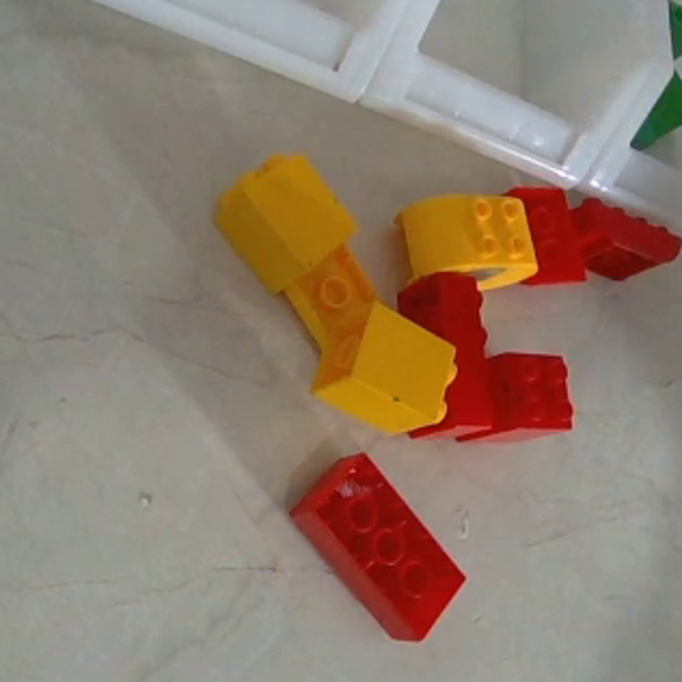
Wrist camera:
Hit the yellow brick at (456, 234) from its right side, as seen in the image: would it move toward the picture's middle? yes
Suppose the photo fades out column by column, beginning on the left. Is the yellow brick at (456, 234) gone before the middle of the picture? no
